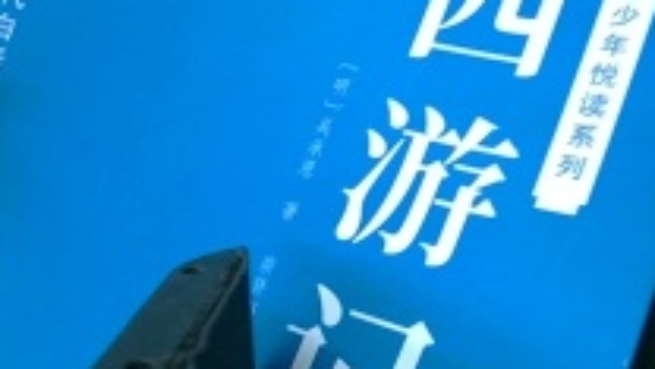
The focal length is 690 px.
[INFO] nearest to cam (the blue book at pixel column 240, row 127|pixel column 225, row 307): Pixel column 225, row 307.
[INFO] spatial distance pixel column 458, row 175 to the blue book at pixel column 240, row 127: 0.037 m.
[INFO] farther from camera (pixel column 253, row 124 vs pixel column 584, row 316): Pixel column 253, row 124.
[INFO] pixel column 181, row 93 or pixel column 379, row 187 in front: Pixel column 379, row 187.
